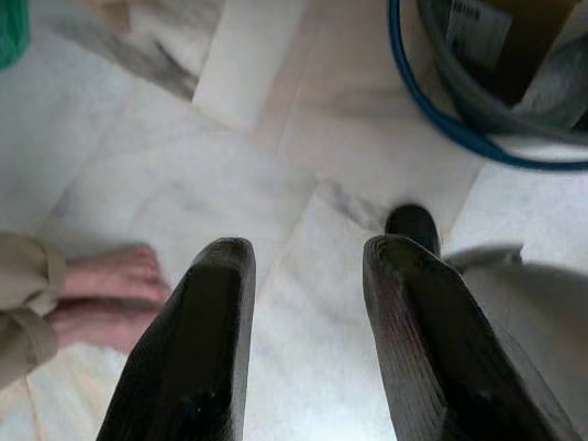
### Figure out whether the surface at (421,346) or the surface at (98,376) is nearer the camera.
the surface at (421,346)

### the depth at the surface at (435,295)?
2.8 inches

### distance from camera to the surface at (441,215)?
23.6 inches

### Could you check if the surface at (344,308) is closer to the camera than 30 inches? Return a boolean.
true

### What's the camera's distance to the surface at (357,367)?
24.2 inches

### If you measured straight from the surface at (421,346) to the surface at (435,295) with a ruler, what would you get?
0.4 inches

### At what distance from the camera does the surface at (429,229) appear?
23.3 inches

